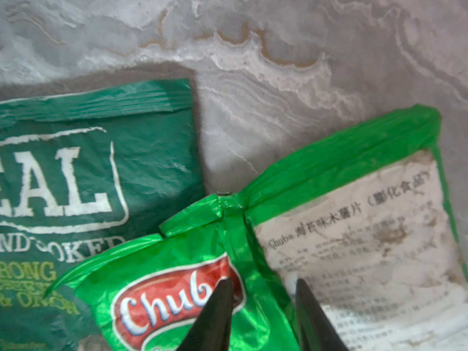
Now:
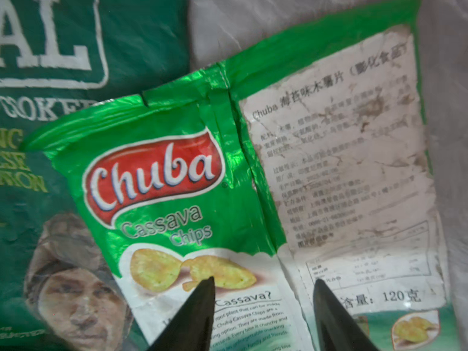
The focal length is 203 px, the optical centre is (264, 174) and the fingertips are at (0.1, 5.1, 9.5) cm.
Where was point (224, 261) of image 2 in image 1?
out of view
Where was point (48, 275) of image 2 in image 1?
out of view
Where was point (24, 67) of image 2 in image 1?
[51, 216]
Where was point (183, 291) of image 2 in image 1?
out of view
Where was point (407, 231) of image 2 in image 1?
[448, 339]
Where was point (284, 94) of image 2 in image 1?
[299, 224]
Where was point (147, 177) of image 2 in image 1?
[177, 301]
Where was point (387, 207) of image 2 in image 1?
[421, 321]
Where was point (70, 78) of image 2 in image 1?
[93, 222]
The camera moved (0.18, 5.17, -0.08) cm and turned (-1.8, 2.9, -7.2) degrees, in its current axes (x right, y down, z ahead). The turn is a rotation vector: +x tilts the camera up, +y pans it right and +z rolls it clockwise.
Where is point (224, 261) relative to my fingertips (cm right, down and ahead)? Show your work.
In image 1: out of view, so can't triangulate
Depth ≈ 11.2 cm
Right of the camera ≈ -2.2 cm
Down from the camera ≈ 4.5 cm
Offset = (right, down, depth) - fingertips = (-2.2, 4.5, 11.2) - (0.1, 5.1, 9.5) = (-2.3, -0.6, 1.7) cm
If I closed now, would that point be between the fingertips? no
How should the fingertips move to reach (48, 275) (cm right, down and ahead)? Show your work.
In image 1: out of view, so can't triangulate
Depth ≈ 13.7 cm
Right of the camera ≈ -14.6 cm
Down from the camera ≈ 6.4 cm
Offset = (right, down, depth) - fingertips = (-14.6, 6.4, 13.7) - (0.1, 5.1, 9.5) = (-14.7, 1.3, 4.2) cm
If I closed now, would that point be between the fingertips? no
